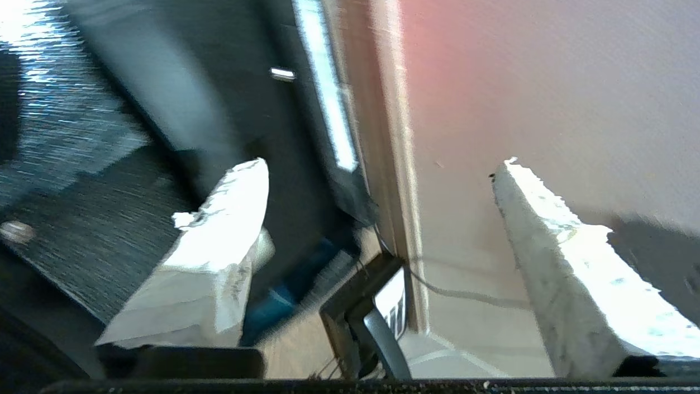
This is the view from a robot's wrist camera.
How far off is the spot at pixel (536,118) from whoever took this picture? About 351 mm
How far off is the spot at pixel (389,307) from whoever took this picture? About 633 mm
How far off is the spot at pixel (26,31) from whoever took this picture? About 142 mm
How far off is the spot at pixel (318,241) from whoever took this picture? About 293 mm
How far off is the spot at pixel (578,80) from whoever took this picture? About 309 mm
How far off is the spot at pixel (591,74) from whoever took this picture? About 301 mm
